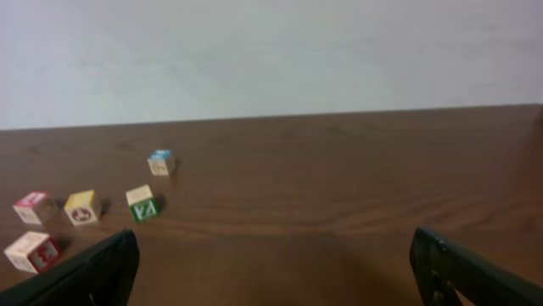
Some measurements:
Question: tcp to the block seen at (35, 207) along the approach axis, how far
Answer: Around 221mm.

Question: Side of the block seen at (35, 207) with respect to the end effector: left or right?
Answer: Left.

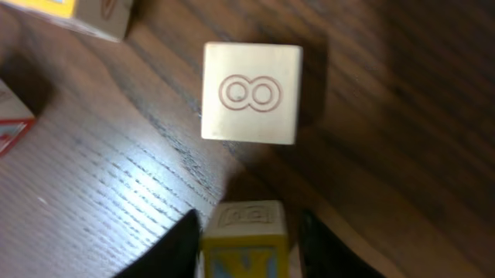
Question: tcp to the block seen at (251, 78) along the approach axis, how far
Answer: Around 5mm.

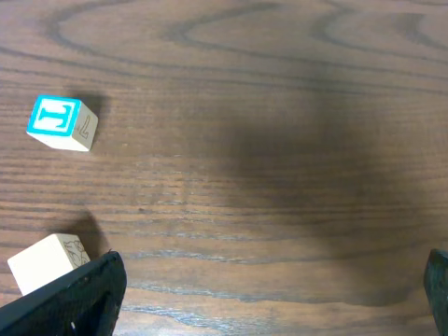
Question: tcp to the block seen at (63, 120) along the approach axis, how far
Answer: Around 133mm.

